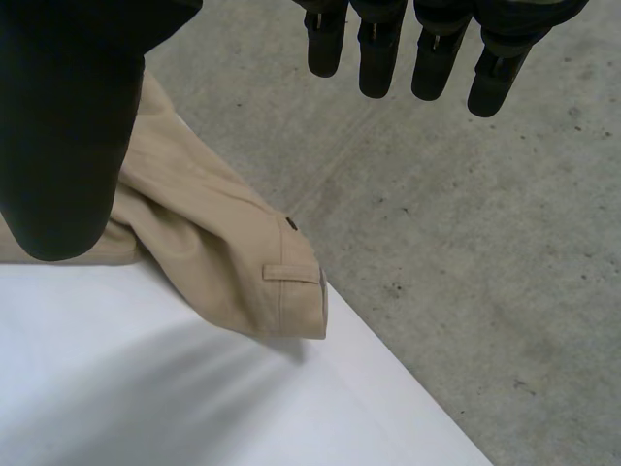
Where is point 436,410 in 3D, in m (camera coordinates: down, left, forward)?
(0.251, -0.180, 0.529)

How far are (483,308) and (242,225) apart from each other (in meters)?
0.370

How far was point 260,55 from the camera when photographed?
0.667 metres

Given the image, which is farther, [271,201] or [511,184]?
[271,201]

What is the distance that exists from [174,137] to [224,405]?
0.244 metres

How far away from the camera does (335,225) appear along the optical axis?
61.7cm

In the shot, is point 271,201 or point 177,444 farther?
point 271,201

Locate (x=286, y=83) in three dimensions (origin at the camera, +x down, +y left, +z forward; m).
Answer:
(-0.247, 0.034, 0.648)

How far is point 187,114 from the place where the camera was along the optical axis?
737mm

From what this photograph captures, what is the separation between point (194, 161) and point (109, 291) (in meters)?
0.144

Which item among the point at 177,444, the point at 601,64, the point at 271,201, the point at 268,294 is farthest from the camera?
the point at 271,201

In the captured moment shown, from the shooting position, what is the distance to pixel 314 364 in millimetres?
408

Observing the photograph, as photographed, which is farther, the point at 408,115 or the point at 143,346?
the point at 408,115

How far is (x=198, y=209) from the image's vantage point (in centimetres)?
34.1

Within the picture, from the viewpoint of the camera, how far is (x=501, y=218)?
515 mm

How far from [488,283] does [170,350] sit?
423mm

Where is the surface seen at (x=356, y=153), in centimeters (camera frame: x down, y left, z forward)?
(-11.9, -7.7, 59.9)

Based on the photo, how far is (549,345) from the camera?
1.624 feet

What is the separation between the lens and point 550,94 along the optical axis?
1.600 feet

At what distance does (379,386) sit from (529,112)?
403 mm

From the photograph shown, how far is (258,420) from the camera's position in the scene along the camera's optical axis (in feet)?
0.991

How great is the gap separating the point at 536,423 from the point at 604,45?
0.489 metres

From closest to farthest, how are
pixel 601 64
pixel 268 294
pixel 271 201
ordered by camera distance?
pixel 268 294, pixel 601 64, pixel 271 201
